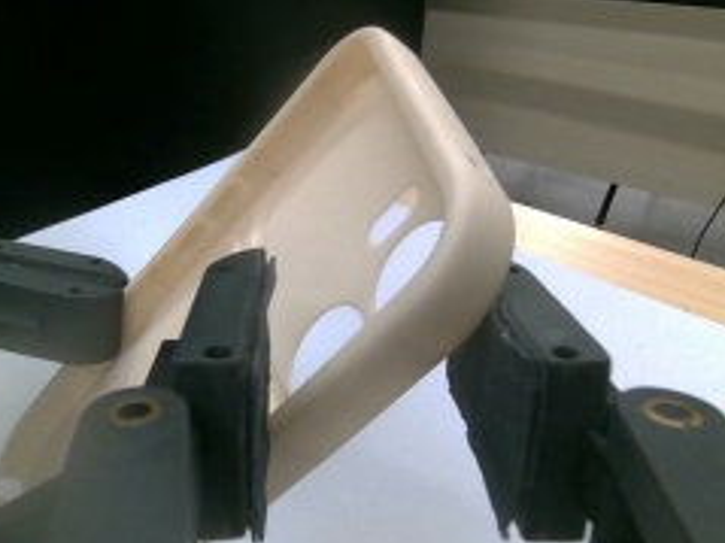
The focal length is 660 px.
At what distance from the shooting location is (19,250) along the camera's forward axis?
17.3cm

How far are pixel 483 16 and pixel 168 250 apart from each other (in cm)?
157.6

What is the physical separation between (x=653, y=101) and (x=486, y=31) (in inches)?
16.40

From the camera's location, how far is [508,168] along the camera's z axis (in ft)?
7.266

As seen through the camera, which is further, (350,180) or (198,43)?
(198,43)

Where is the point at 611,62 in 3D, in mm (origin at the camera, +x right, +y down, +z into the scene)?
(525, -446, 1444)

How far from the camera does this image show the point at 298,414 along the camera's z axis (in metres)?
0.096

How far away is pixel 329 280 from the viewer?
0.137 metres

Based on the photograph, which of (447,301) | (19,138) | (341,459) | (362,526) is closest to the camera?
(447,301)

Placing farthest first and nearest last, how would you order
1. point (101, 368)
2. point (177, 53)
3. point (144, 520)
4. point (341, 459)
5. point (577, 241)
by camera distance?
1. point (177, 53)
2. point (577, 241)
3. point (341, 459)
4. point (101, 368)
5. point (144, 520)

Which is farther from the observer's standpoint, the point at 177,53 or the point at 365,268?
the point at 177,53

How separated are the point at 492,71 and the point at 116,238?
1340mm

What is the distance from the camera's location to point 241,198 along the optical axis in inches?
6.39

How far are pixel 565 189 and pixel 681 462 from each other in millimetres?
2117

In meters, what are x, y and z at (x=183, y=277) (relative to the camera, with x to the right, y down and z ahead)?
(-0.047, 0.002, 0.168)

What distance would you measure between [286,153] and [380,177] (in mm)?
34

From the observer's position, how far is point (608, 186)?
2.051 m

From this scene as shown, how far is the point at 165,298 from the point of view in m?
0.170

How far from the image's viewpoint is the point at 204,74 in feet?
4.900

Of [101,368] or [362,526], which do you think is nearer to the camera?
[101,368]

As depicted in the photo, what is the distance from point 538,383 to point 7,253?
15.1 centimetres

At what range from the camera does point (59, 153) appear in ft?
4.243

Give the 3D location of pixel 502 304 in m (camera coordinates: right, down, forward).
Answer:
(0.017, 0.004, 0.086)
